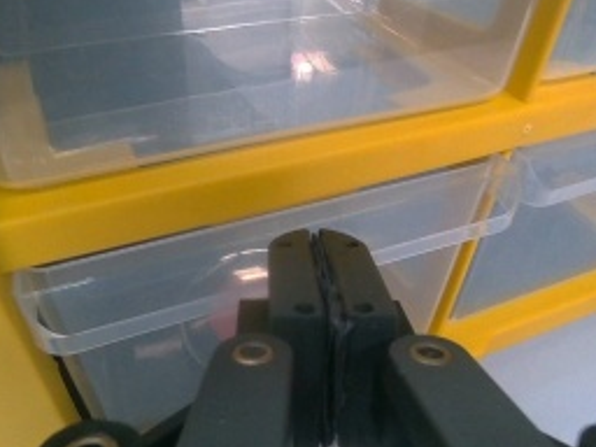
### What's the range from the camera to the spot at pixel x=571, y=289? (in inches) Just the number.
8.4

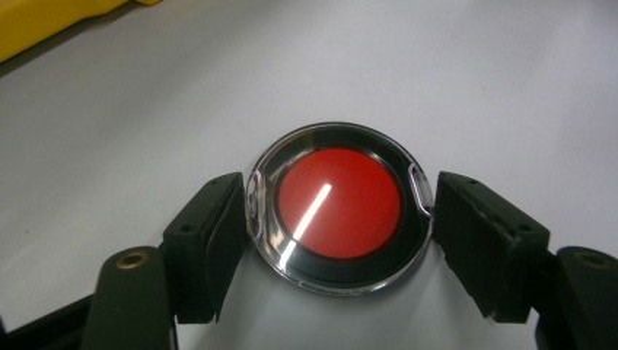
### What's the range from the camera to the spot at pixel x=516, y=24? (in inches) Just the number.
6.7

